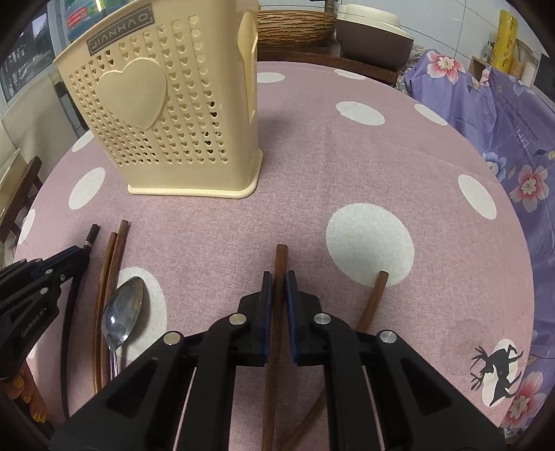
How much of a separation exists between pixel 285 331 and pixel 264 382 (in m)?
0.033

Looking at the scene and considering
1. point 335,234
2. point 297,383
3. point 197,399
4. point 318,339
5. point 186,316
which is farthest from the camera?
point 335,234

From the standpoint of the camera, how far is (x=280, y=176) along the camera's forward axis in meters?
0.179

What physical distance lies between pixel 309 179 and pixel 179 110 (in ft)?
0.382

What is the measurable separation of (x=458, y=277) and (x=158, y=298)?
0.227 meters

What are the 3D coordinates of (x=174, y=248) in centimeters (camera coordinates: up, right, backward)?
(-1.8, -7.5, -14.3)

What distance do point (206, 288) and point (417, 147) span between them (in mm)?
271

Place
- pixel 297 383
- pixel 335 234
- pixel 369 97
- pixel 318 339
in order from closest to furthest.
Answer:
pixel 318 339, pixel 297 383, pixel 335 234, pixel 369 97

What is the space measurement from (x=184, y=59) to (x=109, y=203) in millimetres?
171

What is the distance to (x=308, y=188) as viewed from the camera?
17.2 cm

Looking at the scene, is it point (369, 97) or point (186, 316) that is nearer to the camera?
point (186, 316)

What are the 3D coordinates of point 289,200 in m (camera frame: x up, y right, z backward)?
(0.018, 0.009, -0.165)

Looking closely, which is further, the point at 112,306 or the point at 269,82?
the point at 269,82

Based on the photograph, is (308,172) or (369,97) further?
(369,97)

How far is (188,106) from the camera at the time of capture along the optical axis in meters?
0.099

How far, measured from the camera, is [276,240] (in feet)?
0.479

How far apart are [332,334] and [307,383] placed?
0.193 ft

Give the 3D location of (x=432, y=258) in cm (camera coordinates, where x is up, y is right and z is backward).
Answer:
(-2.7, 12.1, -13.4)

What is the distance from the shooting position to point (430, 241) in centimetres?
14.2

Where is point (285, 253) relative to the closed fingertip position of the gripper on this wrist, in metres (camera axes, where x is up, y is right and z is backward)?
(0.017, 0.004, -0.008)

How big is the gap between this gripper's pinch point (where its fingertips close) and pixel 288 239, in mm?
32

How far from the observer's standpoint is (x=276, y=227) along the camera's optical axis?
15.2 centimetres

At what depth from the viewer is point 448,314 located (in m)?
0.109

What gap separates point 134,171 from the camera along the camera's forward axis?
0.151 m

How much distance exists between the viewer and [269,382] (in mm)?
95

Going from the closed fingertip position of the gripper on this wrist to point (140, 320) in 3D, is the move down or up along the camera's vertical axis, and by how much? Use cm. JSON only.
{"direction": "down", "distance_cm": 2.9}

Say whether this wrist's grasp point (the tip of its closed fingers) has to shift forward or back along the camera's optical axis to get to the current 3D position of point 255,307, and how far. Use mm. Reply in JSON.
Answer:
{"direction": "back", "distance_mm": 42}
